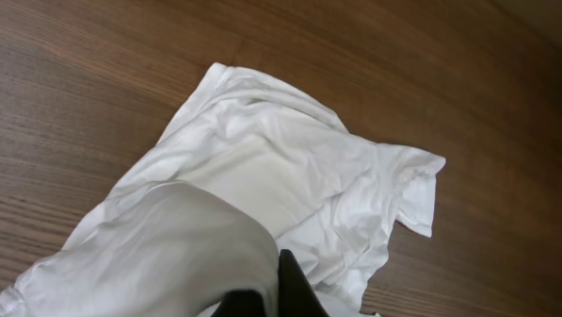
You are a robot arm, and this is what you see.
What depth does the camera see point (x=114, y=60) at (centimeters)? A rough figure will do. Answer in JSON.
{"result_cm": 29}
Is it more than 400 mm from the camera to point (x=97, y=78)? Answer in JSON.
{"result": false}
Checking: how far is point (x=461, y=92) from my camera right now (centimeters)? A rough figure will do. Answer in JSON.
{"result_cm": 47}
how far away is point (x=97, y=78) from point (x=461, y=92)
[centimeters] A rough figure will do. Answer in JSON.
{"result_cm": 49}
